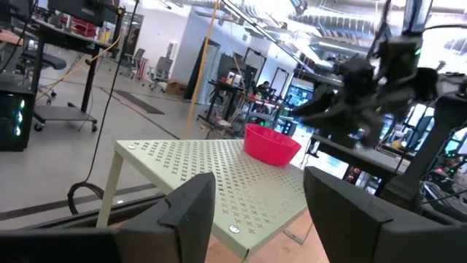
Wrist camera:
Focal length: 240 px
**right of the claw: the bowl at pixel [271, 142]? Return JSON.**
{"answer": true}

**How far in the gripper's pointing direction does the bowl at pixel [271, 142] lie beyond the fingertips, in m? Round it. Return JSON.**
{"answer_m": 0.30}

